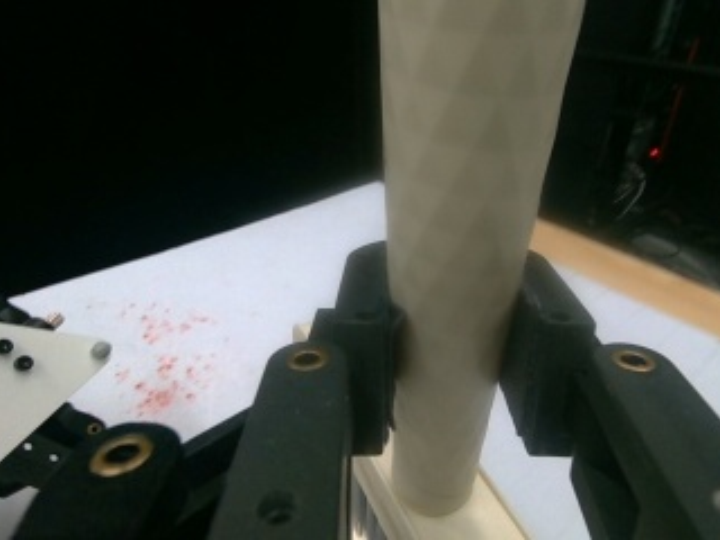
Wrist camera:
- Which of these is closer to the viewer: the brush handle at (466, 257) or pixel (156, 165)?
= brush handle at (466, 257)
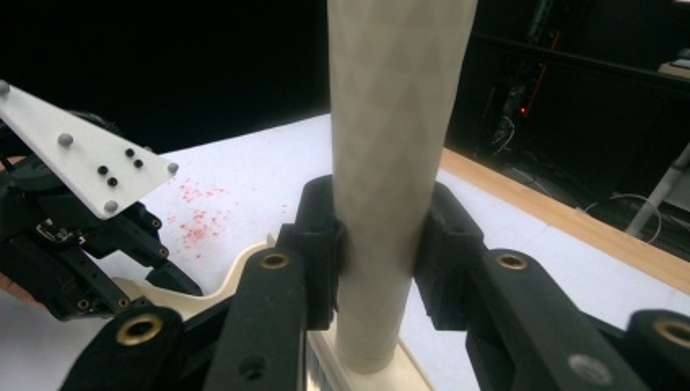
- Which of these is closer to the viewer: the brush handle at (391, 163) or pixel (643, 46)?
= brush handle at (391, 163)
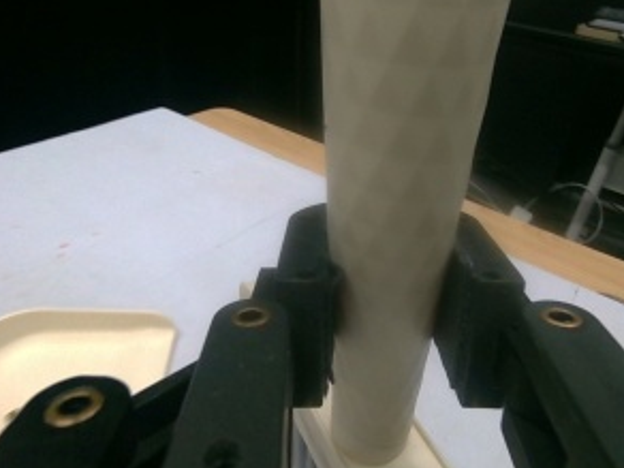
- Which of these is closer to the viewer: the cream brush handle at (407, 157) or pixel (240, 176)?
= cream brush handle at (407, 157)
